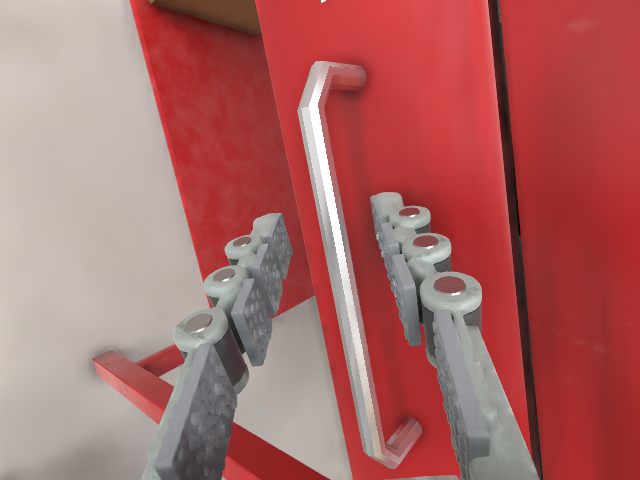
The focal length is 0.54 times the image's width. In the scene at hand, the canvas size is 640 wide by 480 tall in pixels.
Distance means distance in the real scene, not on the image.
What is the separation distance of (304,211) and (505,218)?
0.386 feet

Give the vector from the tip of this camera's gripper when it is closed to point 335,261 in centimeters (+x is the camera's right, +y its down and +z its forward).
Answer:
(0.3, 0.8, 1.1)

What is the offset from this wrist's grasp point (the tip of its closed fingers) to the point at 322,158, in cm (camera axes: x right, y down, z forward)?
(-0.3, -3.7, 0.3)

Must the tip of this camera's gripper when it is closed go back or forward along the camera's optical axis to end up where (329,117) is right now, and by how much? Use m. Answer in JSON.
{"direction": "forward", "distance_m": 0.046}

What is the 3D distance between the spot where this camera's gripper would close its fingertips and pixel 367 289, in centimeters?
7.0

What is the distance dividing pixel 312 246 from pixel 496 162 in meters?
0.120

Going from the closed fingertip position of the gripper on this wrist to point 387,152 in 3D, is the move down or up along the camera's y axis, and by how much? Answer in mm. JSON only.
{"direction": "up", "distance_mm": 46}

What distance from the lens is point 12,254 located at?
73.2 centimetres

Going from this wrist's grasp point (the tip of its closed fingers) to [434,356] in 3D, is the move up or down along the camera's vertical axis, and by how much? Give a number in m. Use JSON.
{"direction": "down", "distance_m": 0.029}

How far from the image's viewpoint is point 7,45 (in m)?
0.732

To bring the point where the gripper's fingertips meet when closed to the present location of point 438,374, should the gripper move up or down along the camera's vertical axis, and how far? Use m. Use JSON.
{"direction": "down", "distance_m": 0.032}

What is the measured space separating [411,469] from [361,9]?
26.2 centimetres

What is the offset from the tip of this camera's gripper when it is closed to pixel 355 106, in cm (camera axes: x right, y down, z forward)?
(1.4, -7.1, 3.3)

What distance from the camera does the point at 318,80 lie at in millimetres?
152

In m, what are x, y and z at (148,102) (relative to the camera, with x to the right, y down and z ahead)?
(-0.451, -0.361, 0.935)

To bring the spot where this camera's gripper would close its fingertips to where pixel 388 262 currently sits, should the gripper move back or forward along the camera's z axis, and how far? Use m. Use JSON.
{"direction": "back", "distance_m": 0.022}

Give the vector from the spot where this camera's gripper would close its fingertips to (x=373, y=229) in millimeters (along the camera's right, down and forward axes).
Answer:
(25, -8, 46)

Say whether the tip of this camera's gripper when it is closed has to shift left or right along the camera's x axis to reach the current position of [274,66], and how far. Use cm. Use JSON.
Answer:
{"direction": "left", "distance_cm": 3.1}

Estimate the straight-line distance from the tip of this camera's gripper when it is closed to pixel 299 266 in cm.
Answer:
90.3

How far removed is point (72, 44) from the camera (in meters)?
0.814
